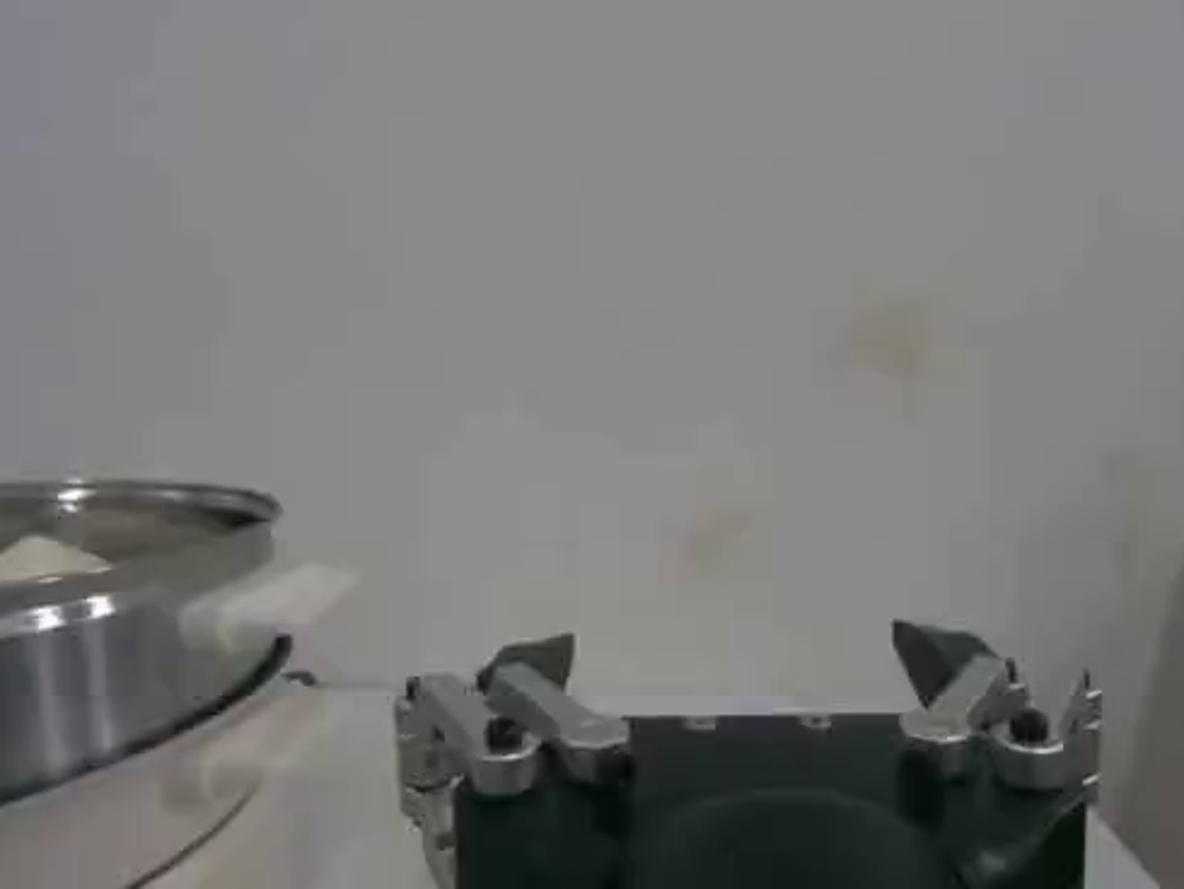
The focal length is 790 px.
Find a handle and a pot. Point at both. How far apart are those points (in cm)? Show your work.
Handle: at (269, 609), depth ≈ 32.7 cm
Pot: at (76, 667), depth ≈ 28.0 cm
Difference in the image plane ≈ 4.6 cm
Depth difference = 32.7 − 28.0 = 4.7 cm
Straight-line distance = √(difference in the image plane² + depth difference²) = √(4.6² + 4.7²) = 6.6 cm
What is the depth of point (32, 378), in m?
0.687
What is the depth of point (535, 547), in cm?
71.0
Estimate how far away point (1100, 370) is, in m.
0.694
